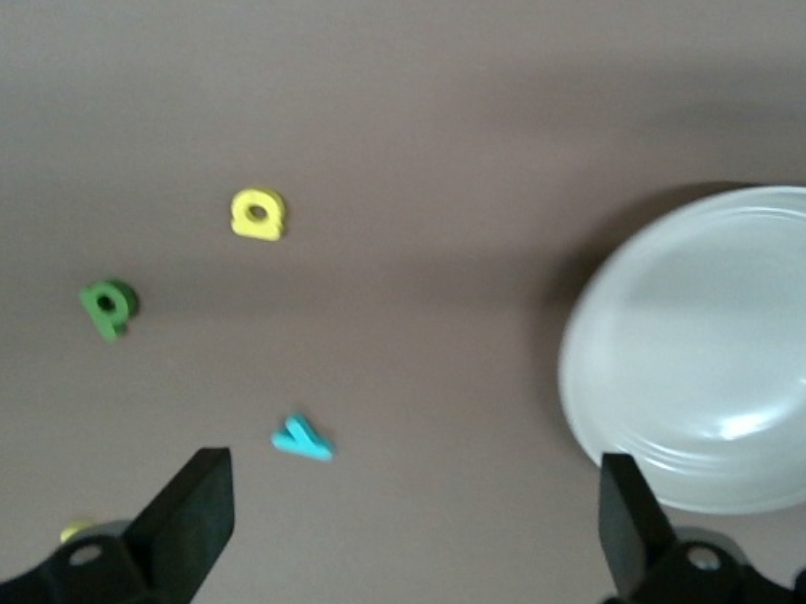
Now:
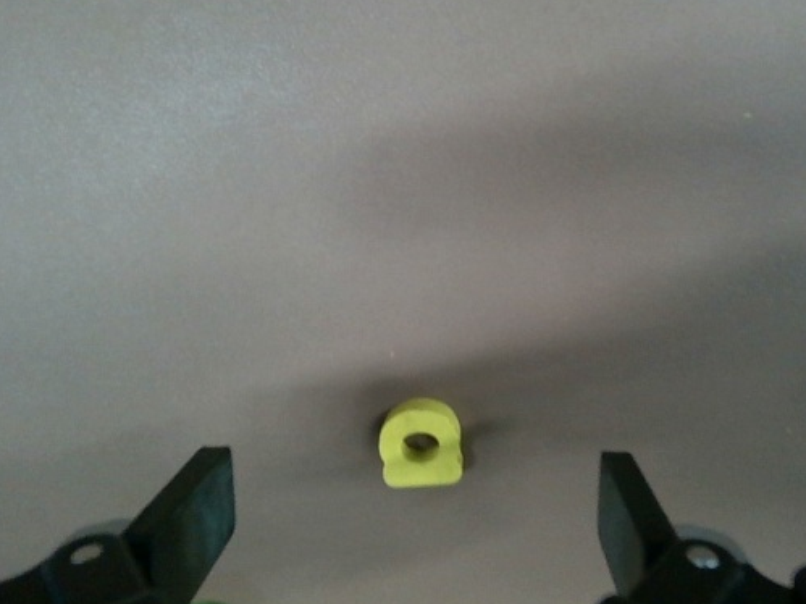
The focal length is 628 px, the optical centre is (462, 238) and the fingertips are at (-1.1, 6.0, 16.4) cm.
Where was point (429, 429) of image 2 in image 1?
[264, 205]
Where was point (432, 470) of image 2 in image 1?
[261, 229]
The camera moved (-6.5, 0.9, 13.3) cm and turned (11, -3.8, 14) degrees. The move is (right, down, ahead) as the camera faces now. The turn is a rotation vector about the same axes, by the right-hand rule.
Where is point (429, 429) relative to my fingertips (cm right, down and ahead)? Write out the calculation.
Same point in image 1: (264, 205)
Lens distortion: small
With the camera's turn undone = (264, 205) rotated by (-11, 3.8, -14) degrees = (319, 368)
Shift in x = 319 - 429 = -110 px
Pixels from centre = 319 - 462 = -143 px
Depth = (focal length * move right - pixels from centre * move ahead) / shift = (628 * (-6.5) - (-143) * 13.3) / (-110) = (-4082 - (-1901.9)) / (-110) = -2180.1 / (-110) = 19.8 cm
Right of the camera = (x - centre x) * depth / focal length = (429 - 462) * 19.8 / 628 = -1.0 cm
Down from the camera = (y - centre y) * depth / focal length = (429 - 238) * 19.8 / 628 = 6.0 cm
From the fingertips = (right, down, depth) - fingertips = (-1.0, 6.0, 19.8) - (-1.1, 6.0, 16.4) = (0.1, 0.0, 3.4) cm
Between the fingers? no
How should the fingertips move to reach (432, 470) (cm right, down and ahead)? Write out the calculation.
Same point in image 1: (261, 229)
Lens distortion: small
With the camera's turn undone = (261, 229) rotated by (-11, 3.8, -14) degrees = (320, 393)
Shift in x = 320 - 432 = -112 px
Pixels from centre = 320 - 462 = -142 px
Depth = (focal length * move right - pixels from centre * move ahead) / shift = (628 * (-6.5) - (-142) * 13.3) / (-112) = (-4082 - (-1888.6)) / (-112) = -2193.4 / (-112) = 19.6 cm
Right of the camera = (x - centre x) * depth / focal length = (432 - 462) * 19.6 / 628 = -0.9 cm
Down from the camera = (y - centre y) * depth / focal length = (470 - 238) * 19.6 / 628 = 7.2 cm
From the fingertips = (right, down, depth) - fingertips = (-0.9, 7.2, 19.6) - (-1.1, 6.0, 16.4) = (0.2, 1.2, 3.2) cm
Between the fingers? no
